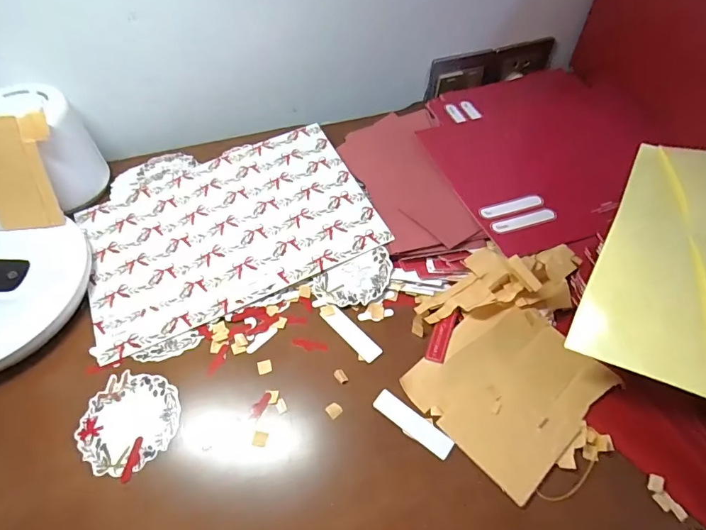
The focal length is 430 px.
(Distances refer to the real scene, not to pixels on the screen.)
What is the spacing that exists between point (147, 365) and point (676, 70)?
1.996 ft

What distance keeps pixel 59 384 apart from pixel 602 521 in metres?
0.387

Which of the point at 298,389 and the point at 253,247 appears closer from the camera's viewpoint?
the point at 298,389

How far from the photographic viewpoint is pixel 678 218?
0.310 meters

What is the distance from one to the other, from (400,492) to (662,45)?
1.785ft

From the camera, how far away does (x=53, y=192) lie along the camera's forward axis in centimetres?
37.3

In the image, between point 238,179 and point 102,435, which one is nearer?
point 102,435

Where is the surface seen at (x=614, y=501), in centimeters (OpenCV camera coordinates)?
(16.8, 15.2, 27.5)

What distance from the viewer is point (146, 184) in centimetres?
43.8

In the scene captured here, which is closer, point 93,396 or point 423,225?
point 93,396

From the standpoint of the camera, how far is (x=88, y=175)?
0.422 meters

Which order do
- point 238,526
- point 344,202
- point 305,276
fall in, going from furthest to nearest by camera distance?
point 344,202
point 305,276
point 238,526

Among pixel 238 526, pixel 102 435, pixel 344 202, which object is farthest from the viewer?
pixel 344 202

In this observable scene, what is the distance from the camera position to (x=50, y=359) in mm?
336

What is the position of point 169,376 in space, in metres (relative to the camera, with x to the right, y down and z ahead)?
(-0.138, 0.084, 0.323)

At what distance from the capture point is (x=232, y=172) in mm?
432

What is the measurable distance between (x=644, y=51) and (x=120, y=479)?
664mm

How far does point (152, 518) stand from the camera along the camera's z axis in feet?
0.878

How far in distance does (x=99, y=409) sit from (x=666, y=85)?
2.123 feet

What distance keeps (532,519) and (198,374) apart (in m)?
0.248

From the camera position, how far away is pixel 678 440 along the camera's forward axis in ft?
0.955

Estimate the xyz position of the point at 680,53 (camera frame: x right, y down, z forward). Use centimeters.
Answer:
(35.3, -22.7, 47.0)

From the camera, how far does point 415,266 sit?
14.81 inches
